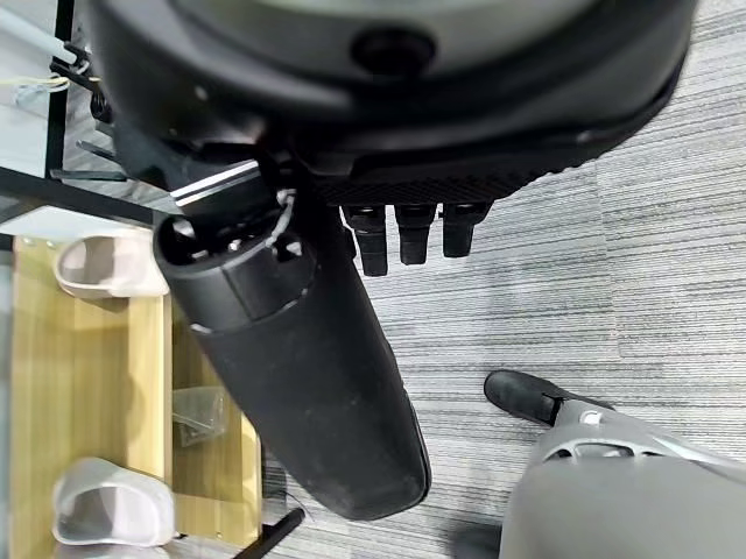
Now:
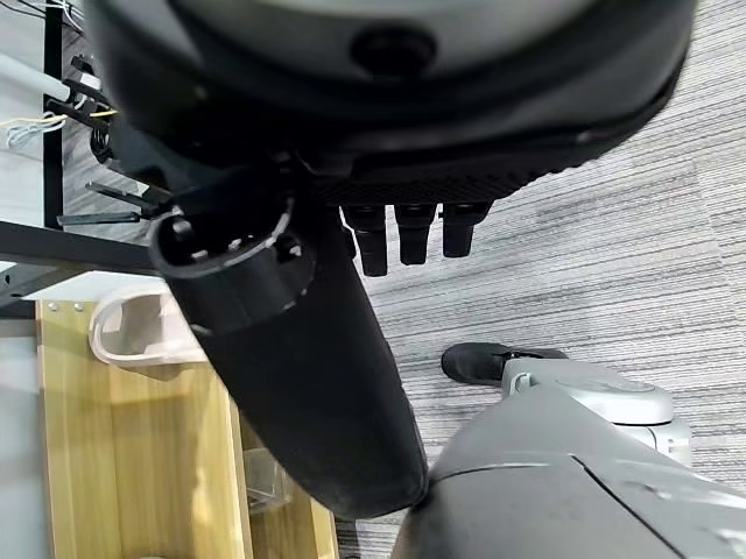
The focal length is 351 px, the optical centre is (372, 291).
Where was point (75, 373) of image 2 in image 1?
[43, 300]
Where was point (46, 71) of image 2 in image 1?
[56, 35]
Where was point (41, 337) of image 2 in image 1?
[16, 266]
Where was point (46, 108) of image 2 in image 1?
[52, 70]
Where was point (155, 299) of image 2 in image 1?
[111, 240]
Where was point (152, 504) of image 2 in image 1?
[98, 415]
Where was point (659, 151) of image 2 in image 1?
hidden
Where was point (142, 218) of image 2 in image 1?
[128, 178]
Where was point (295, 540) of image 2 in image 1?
[225, 467]
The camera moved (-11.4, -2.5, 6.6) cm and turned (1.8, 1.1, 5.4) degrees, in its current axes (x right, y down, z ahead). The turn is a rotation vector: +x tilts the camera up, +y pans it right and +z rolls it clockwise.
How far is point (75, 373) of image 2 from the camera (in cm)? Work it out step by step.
Match in image 1: (43, 300)
Lens distortion: small
Without the rotation = (43, 300) rotated by (-1.8, -1.1, -5.4) degrees = (32, 343)
Parallax in x = 32 - 75 = -43 px
Pixels from centre = 32 - 372 = -340 px
Depth = (focal length × move right - pixels from centre × move ahead) / parallax = (351 × (-11.4) - (-340) × 6.6) / (-43) = (-4001.4 - (-2244)) / (-43) = -1757.4 / (-43) = 40.9 cm
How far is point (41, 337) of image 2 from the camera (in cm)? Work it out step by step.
Match in image 1: (16, 266)
Lens distortion: small
Without the rotation = (16, 266) rotated by (-1.8, -1.1, -5.4) degrees = (2, 311)
Parallax in x = 2 - 41 = -39 px
Pixels from centre = 2 - 372 = -370 px
Depth = (focal length × move right - pixels from centre × move ahead) / parallax = (351 × (-11.4) - (-370) × 6.6) / (-39) = (-4001.4 - (-2442)) / (-39) = -1559.4 / (-39) = 40.0 cm
